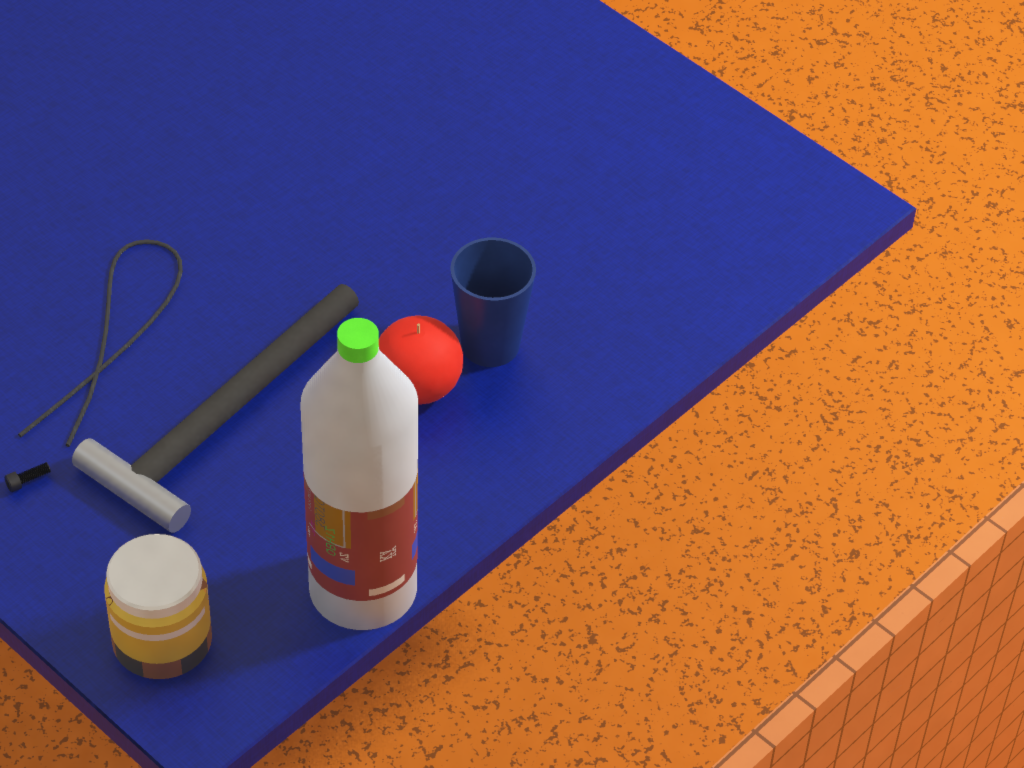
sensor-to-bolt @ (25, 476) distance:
2.2m
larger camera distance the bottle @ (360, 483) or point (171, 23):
point (171, 23)
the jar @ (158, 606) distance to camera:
2.1m
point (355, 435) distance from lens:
2.0m
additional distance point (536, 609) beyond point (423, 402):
0.7m
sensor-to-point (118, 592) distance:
2.1m
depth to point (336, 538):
2.1m
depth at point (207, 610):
2.1m
